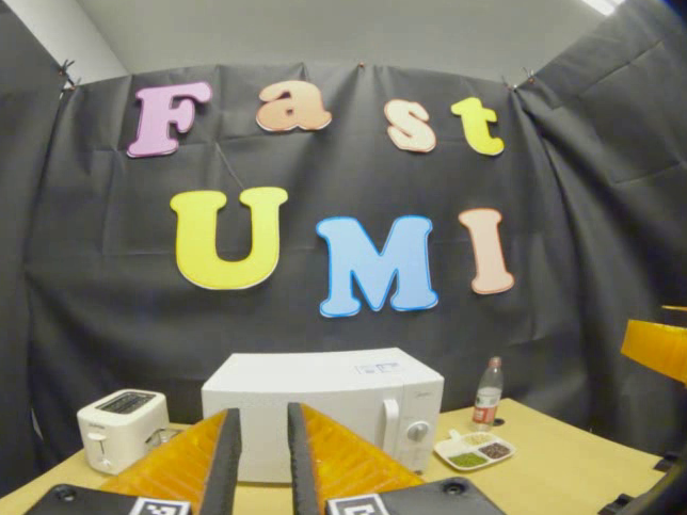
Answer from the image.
Distance of point 528,321 from the lens? I need it in centimetres.
Answer:
The depth is 109.4 cm.
Distance of point 40,131 from the lens? I need it in centimetres.
Answer:
The depth is 76.0 cm.
Distance of the white box-shaped microwave oven near 322,401 from the lens? I need it in centimetres.
Answer:
The depth is 55.3 cm.
Distance of point 502,343 from the lens? I need it in centimetres.
Answer:
The depth is 105.7 cm.
